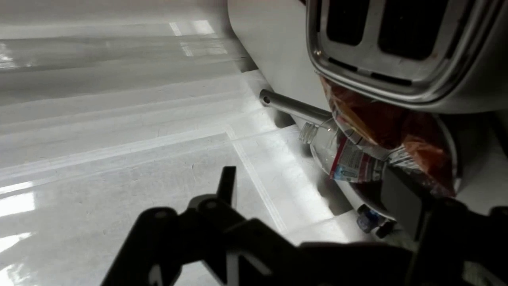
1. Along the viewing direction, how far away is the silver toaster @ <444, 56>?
6.1 inches
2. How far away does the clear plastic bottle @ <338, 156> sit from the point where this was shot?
13.8 inches
